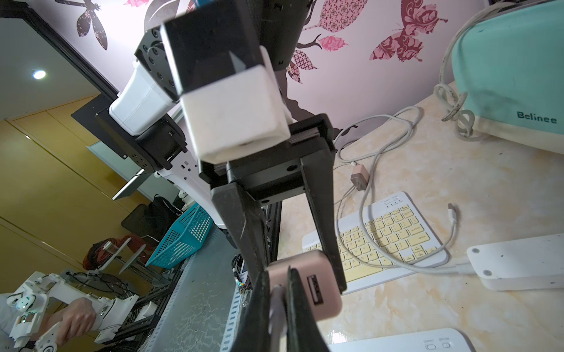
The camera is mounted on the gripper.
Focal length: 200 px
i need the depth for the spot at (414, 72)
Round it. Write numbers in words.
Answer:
Fifty-eight centimetres
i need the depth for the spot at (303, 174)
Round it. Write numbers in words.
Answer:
Thirteen centimetres
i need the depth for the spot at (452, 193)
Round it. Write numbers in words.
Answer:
Thirty-four centimetres
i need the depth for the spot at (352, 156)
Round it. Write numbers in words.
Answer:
Sixty centimetres
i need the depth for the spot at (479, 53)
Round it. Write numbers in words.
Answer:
Twenty-nine centimetres
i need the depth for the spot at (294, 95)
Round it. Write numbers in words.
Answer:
Sixty-five centimetres
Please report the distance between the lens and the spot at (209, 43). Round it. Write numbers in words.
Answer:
Six centimetres
